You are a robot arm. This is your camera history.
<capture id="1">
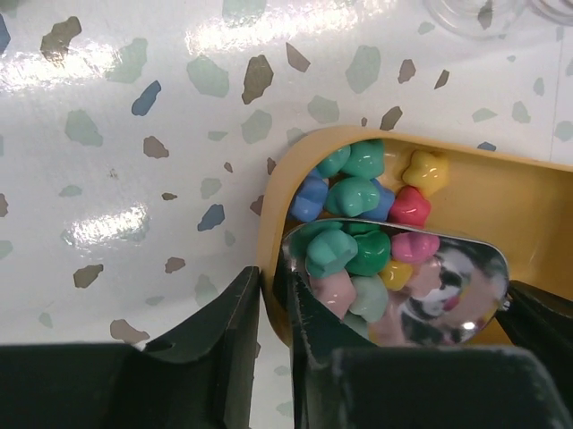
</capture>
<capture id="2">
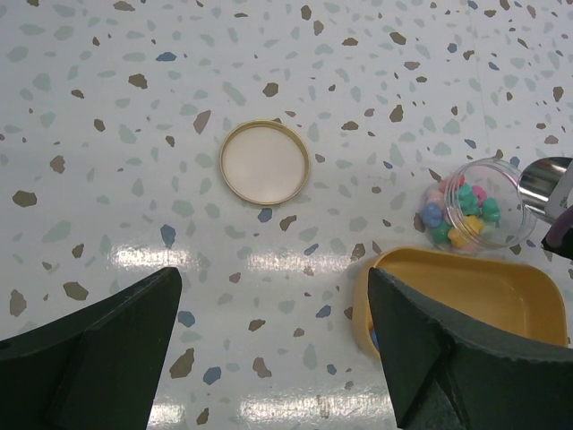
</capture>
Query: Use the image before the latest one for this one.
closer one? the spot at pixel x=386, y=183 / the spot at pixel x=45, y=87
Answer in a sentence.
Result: The spot at pixel x=45, y=87 is closer to the camera.
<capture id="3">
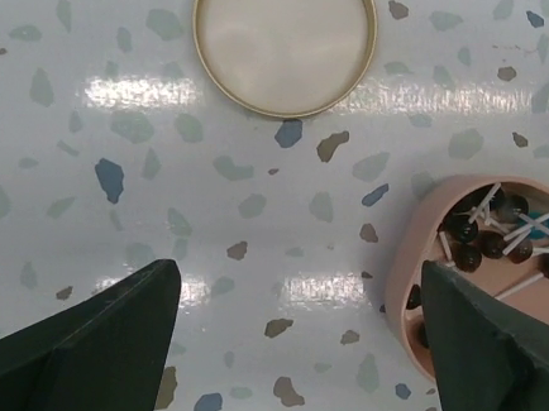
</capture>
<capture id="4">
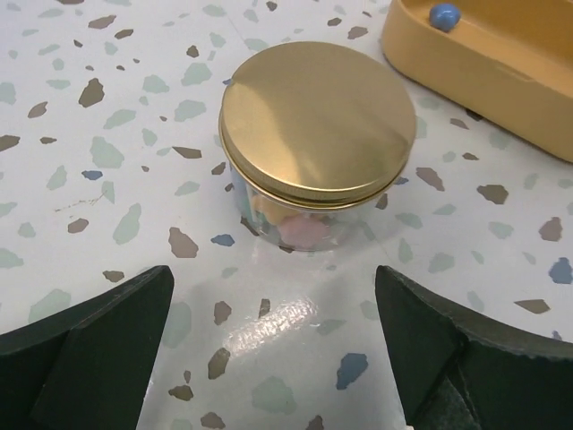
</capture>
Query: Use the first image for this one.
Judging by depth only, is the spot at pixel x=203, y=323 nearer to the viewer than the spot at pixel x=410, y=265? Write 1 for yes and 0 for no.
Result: 1
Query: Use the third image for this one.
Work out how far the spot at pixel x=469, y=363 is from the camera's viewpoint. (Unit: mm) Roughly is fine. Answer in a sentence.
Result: It's 97 mm away.
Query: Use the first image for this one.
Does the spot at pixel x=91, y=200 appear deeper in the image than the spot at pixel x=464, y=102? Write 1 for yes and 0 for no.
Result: 0
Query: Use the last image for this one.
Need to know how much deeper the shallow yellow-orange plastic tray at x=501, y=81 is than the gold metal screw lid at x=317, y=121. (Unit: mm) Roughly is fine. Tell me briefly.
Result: Roughly 73 mm farther from the camera.
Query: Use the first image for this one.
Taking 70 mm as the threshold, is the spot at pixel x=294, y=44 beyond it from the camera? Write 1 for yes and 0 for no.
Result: 1
